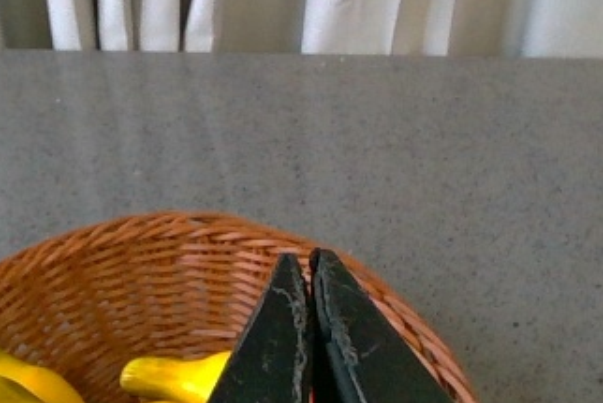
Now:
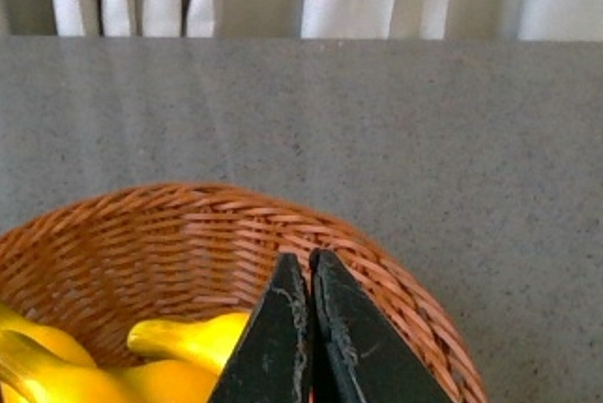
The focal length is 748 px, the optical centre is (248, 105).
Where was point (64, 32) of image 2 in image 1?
[60, 46]
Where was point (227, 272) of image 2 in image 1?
[224, 305]
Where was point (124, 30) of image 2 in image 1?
[121, 45]
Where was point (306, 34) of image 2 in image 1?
[307, 50]
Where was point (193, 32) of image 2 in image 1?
[192, 47]
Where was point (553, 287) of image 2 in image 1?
[561, 319]
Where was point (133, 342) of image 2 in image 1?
[126, 380]
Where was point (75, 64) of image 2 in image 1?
[71, 80]
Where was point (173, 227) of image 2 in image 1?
[169, 258]
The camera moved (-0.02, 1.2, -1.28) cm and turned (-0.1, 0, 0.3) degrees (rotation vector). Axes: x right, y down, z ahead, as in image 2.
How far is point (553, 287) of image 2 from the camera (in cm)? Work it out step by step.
In image 1: (561, 319)
Lens distortion: small
Without the rotation = (561, 319) rotated by (0.1, 0, -0.3) degrees = (562, 316)
Parallax in y = 316 - 287 = 29 px
Pixels from centre = 316 - 105 = 211 px
Depth = (focal length * move down - pixels from centre * move ahead) / parallax = (748 * 1.2 - 211 * (-1.28)) / 29 = (897.6 - (-270.08)) / 29 = 1167.68 / 29 = 40.3 cm
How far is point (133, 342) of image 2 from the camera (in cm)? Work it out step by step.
In image 1: (126, 380)
Lens distortion: small
Without the rotation = (126, 380) rotated by (0.1, 0, -0.3) degrees = (128, 379)
Parallax in y = 379 - 342 = 37 px
Pixels from centre = 379 - 105 = 274 px
Depth = (focal length * move down - pixels from centre * move ahead) / parallax = (748 * 1.2 - 274 * (-1.28)) / 37 = (897.6 - (-350.72)) / 37 = 1248.32 / 37 = 33.7 cm
